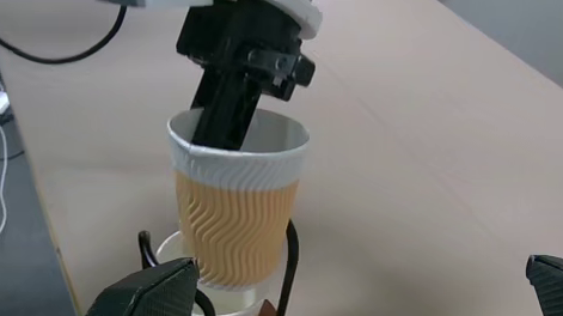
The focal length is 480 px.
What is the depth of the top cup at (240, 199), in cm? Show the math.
Physical size ~ 5.9 cm
Edge pixels: (177, 198), (293, 200)
Size in pixels = sqrt((293 - 177)**2 + (200 - 198)**2) = 116 px
Distance from the camera = focal length * physical size / size in pixels = 480 * 5.9 / 116 = 24.4 cm
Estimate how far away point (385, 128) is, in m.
0.574
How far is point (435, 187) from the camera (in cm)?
52.2
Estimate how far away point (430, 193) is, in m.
0.514
